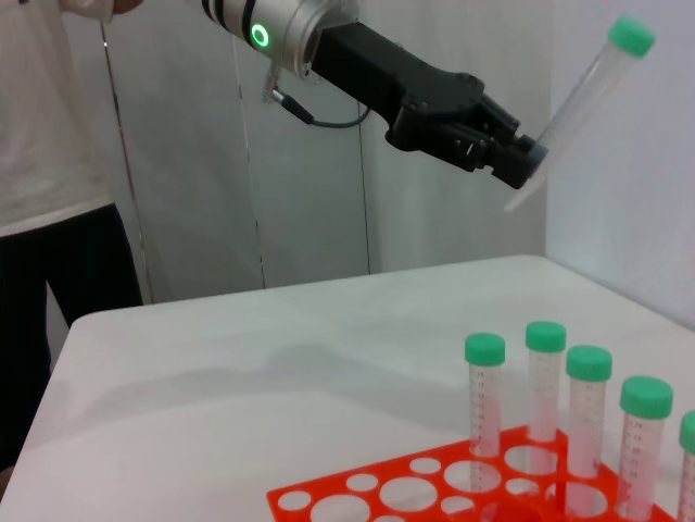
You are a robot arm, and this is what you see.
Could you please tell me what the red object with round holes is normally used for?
It is normally used to hold tubes upright.
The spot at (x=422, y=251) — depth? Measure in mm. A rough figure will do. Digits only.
1540
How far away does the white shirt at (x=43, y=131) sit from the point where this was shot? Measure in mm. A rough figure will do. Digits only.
1110
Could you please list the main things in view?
Robot arm, capped tubes, red rack, white table, part of a person.
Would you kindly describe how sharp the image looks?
The image looks somewhat soft and grainy, with fine details a little blurred.
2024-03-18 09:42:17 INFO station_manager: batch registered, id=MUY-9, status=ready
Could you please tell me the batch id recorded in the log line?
The batch id recorded in the log line is MUY-9.
